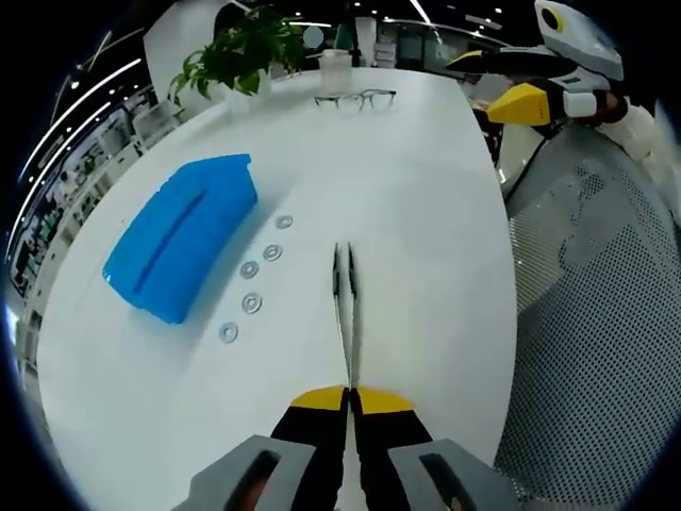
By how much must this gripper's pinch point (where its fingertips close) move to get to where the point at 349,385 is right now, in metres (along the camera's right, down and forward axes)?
(-0.006, 0.006, 0.006)

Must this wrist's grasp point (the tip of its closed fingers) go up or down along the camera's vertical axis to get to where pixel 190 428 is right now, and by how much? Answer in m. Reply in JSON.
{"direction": "down", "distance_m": 0.050}

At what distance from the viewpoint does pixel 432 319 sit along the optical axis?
0.469ft

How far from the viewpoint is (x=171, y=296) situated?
0.419 feet

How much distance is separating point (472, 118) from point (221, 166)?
52.2 cm

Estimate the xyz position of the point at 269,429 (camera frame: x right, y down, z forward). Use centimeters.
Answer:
(-5.2, 9.3, 10.8)

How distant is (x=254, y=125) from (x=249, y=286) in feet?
1.355

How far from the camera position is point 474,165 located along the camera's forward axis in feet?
0.812

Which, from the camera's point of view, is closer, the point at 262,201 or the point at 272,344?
the point at 272,344

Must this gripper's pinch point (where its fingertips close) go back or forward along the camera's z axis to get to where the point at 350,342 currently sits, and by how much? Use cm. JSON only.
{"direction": "forward", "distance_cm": 2.2}

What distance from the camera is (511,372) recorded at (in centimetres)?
11.8

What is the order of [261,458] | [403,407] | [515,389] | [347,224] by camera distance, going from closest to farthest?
[261,458] < [403,407] < [515,389] < [347,224]

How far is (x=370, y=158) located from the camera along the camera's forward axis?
25.0 centimetres

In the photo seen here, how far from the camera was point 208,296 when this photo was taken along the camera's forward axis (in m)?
0.157

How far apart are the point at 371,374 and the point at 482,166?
29.6 centimetres

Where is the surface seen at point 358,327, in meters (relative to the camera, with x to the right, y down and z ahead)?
(0.003, 0.032, 0.142)

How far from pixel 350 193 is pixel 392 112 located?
29.8 centimetres

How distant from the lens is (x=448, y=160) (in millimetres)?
251

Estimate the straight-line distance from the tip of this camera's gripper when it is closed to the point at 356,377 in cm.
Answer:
1.1

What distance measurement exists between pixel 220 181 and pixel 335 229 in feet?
0.513

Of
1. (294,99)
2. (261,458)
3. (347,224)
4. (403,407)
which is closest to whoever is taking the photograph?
(261,458)

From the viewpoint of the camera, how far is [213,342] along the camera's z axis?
13.7 cm

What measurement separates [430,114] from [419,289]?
1.379ft

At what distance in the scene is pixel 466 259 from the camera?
16.7cm

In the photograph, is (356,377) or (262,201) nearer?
(356,377)

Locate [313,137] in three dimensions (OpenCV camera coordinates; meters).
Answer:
(-0.062, -0.212, 0.292)

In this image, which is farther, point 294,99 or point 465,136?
point 294,99
